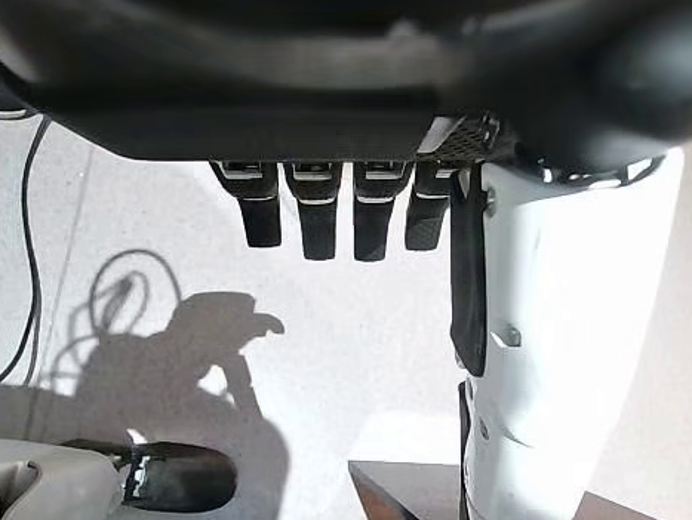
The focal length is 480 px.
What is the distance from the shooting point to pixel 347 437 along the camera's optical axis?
0.518 m

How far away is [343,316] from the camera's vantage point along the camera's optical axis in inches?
21.23

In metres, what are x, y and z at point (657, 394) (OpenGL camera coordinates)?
(0.395, -0.172, -0.597)

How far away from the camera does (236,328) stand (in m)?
0.513

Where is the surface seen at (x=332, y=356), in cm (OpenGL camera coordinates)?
(-1.5, -10.8, -53.0)

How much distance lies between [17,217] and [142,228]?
0.395 feet

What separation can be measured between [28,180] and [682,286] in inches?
31.74

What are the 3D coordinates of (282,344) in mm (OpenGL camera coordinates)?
(-70, -93, -521)

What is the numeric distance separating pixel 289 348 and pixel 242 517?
0.179 metres

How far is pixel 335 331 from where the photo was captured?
1.756 feet

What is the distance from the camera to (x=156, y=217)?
0.514 m

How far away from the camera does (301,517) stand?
1.617 ft

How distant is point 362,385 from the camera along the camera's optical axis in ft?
1.740

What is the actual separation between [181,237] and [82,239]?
97 millimetres

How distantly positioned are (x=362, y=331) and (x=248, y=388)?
5.51 inches

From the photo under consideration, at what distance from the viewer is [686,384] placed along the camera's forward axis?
0.614 metres

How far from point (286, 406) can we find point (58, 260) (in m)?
0.278

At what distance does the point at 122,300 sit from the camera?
0.495m
